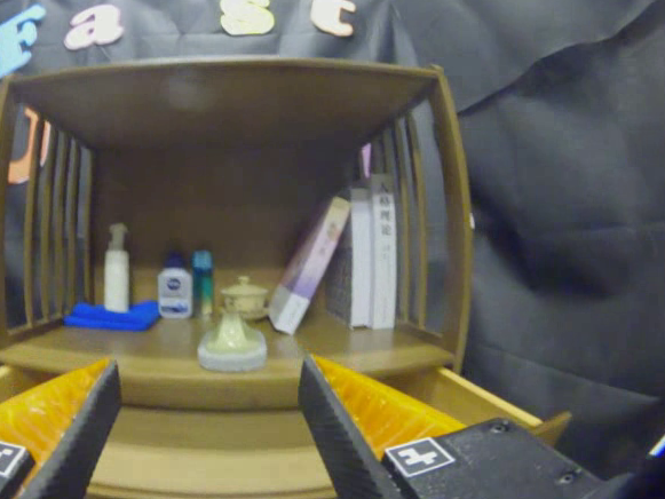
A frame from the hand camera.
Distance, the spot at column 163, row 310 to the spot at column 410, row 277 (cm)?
43.0
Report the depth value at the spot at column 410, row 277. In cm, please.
55.2
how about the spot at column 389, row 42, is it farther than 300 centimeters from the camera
No.
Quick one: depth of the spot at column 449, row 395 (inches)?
14.9
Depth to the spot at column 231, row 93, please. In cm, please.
43.4
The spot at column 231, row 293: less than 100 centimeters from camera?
Yes.
